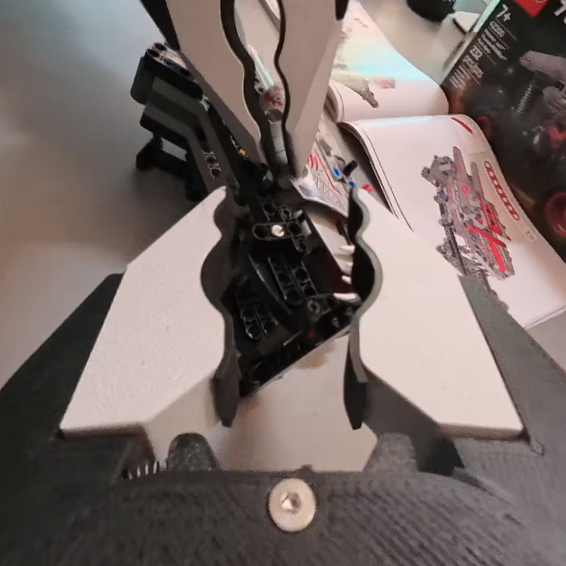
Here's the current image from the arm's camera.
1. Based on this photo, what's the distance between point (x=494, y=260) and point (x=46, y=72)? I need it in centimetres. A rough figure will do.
Approximately 33 centimetres.
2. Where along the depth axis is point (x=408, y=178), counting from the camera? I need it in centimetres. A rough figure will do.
Approximately 29 centimetres.
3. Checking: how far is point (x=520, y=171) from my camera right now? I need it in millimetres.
Approximately 311 millimetres.
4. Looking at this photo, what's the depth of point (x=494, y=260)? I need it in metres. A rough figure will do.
Approximately 0.28 metres.
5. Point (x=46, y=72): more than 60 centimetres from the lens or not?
No.
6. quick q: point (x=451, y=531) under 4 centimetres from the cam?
No.
